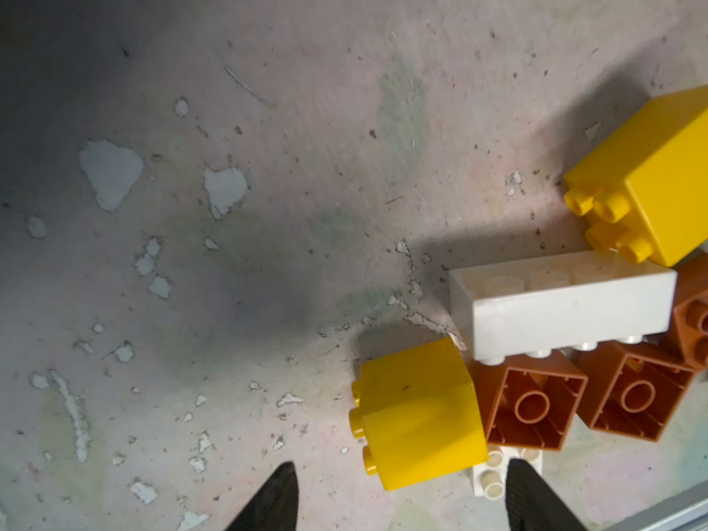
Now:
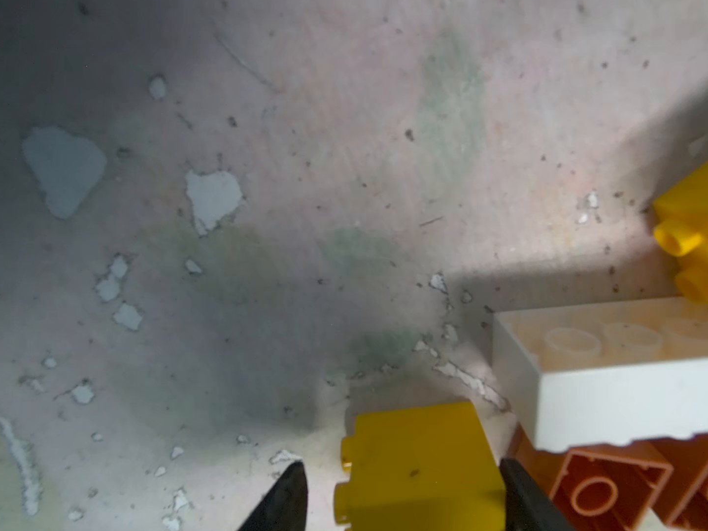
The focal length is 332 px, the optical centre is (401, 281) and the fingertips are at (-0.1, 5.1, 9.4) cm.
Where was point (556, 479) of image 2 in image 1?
[499, 392]
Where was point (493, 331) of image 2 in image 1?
[449, 285]
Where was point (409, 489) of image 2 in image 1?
[403, 398]
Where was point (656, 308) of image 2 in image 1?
[573, 258]
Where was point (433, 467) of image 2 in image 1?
[420, 381]
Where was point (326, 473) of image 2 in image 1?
[323, 412]
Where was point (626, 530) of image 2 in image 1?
[560, 434]
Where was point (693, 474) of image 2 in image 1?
[606, 384]
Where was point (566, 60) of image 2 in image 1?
[486, 73]
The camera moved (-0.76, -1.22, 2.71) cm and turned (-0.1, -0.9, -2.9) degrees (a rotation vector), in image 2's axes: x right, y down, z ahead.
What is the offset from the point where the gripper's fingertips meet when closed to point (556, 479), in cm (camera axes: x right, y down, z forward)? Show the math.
Match in image 1: (499, 392)
Lens distortion: small
Corrected for the turn = (499, 392) rotated by (0.1, 0.9, 2.9) degrees = (499, 397)
Disparity in y = 397 - 479 = -82 px
Pixels from centre = 397 - 281 = 116 px
Depth = (focal length · move down - pixels from centre · move ahead) / disparity = (332 · (-1.22) - 116 · 2.71) / (-82) = (-405.04 - 314.36) / (-82) = -719.4 / (-82) = 8.8 cm
Right of the camera ≈ 4.1 cm
Down from the camera ≈ 4.9 cm
Offset = (right, down, depth) - fingertips = (4.1, 4.9, 8.8) - (-0.1, 5.1, 9.4) = (4.2, -0.2, -0.6) cm
Would the fingertips close on that exact spot? maybe
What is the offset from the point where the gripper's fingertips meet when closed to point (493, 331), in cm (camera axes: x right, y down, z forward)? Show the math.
Match in image 1: (449, 285)
Lens distortion: small
Corrected for the turn = (449, 285) rotated by (0.1, 0.9, 2.9) degrees = (454, 287)
Disparity in y = 287 - 331 = -44 px
Pixels from centre = 287 - 281 = 6 px
Depth = (focal length · move down - pixels from centre · move ahead) / disparity = (332 · (-1.22) - 6 · 2.71) / (-44) = (-405.04 - 16.26) / (-44) = -421.3 / (-44) = 9.6 cm
Right of the camera = (x - centre x) · depth / focal length = (493 - 401) · 9.6 / 332 = 2.7 cm
Down from the camera = (y - centre y) · depth / focal length = (331 - 281) · 9.6 / 332 = 1.4 cm
Offset = (right, down, depth) - fingertips = (2.7, 1.4, 9.6) - (-0.1, 5.1, 9.4) = (2.8, -3.7, 0.2) cm
Would the fingertips close on that exact spot? no
